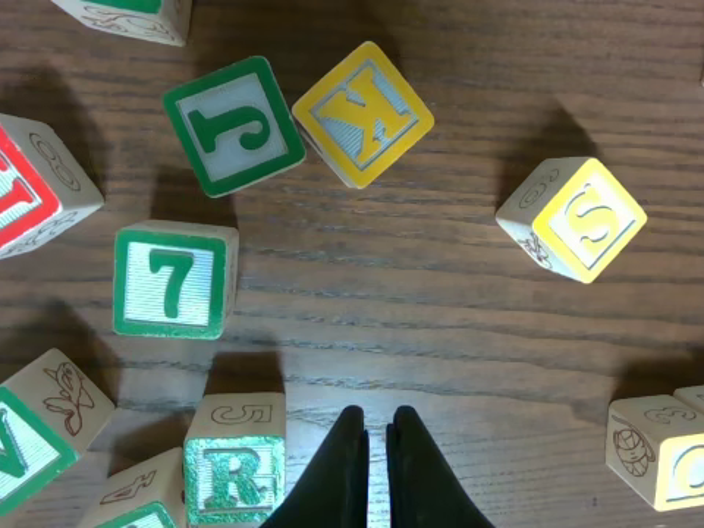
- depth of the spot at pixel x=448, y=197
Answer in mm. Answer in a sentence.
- I'd estimate 171mm.
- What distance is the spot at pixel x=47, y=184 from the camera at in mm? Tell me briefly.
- 128mm.
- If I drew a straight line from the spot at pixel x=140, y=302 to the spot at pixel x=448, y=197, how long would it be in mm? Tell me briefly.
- roughly 106mm
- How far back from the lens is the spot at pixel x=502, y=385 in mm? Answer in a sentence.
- I'd estimate 187mm.
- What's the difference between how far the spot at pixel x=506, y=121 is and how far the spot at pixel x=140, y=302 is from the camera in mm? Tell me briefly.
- 33mm, approximately.
